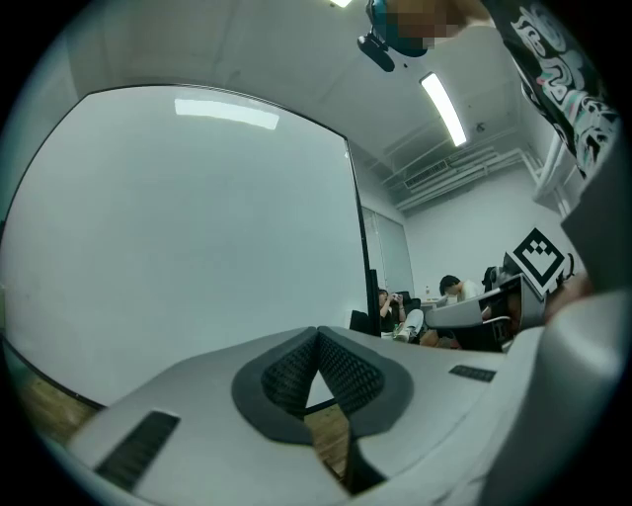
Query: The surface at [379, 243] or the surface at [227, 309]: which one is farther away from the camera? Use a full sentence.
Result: Of the surface at [379, 243] and the surface at [227, 309], the one sitting further away is the surface at [379, 243].
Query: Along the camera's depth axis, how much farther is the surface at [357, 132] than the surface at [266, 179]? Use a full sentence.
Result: The camera's distance to the surface at [357, 132] is greater than its distance to the surface at [266, 179] by 1692 millimetres.
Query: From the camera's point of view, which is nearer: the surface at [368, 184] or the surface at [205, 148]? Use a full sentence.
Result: From the camera's viewpoint, the closer of the surface at [368, 184] and the surface at [205, 148] is the surface at [205, 148].
